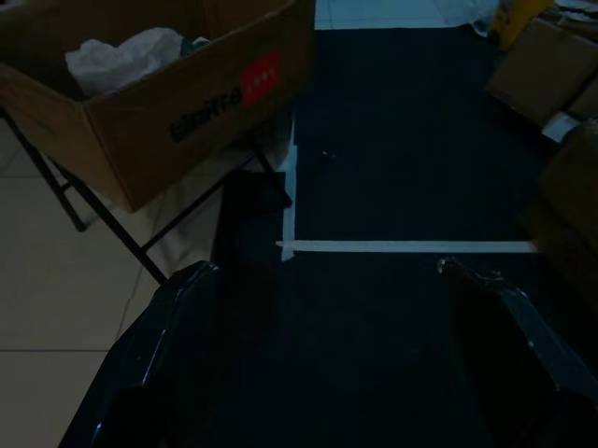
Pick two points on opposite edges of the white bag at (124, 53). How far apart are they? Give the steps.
Real span: about 17.6 cm
Edges: (75, 78), (173, 29)
Apparent span = sqrt((173 - 75)^2 + (78 - 29)^2) = 110 px
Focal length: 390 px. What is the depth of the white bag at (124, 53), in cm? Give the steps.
Distance from the camera = focal length * real span / apparent span = 390 * 17.6 / 110 = 62.4 cm
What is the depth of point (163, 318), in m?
0.08
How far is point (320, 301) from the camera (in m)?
0.89
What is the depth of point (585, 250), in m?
0.83
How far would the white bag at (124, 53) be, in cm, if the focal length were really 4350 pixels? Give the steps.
Distance from the camera = focal length * real span / apparent span = 4350 * 17.6 / 110 = 696.0 cm
